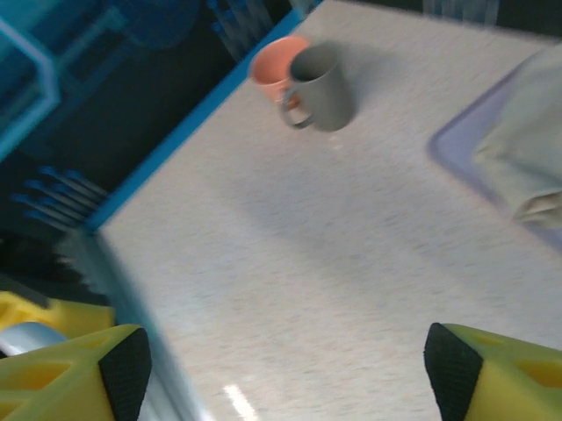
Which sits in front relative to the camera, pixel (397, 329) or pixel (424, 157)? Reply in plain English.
Pixel (397, 329) is the nearer one.
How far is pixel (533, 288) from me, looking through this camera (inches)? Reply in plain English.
14.3 inches from the camera.
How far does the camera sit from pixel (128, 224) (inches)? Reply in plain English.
Depth: 27.0 inches.
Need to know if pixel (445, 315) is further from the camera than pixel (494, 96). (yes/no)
No
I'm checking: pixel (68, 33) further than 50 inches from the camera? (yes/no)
No
